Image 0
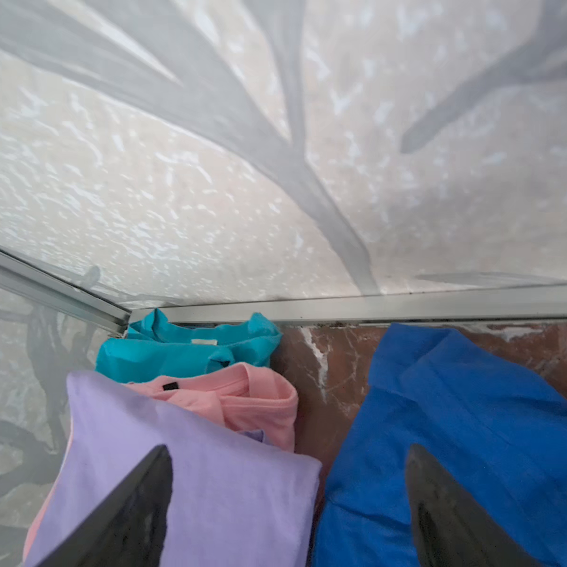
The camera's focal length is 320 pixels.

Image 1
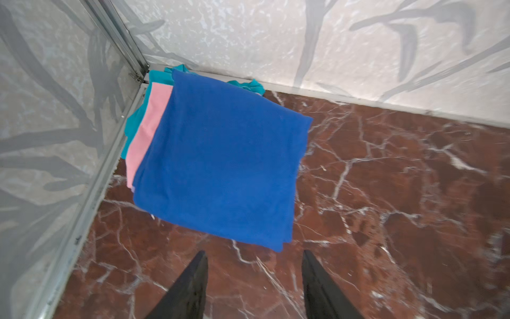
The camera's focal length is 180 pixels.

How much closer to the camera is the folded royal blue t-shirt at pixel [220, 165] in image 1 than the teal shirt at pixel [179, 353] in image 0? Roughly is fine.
49 millimeters.
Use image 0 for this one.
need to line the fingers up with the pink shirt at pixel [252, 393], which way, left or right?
Left.
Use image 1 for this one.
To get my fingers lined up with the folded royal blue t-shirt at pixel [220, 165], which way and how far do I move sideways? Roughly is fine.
Left by 47 millimeters.
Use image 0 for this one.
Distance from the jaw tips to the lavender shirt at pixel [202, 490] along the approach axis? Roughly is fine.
62 millimeters.
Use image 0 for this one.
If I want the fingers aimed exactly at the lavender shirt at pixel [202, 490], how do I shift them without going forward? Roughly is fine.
Left by 51 millimeters and down by 109 millimeters.
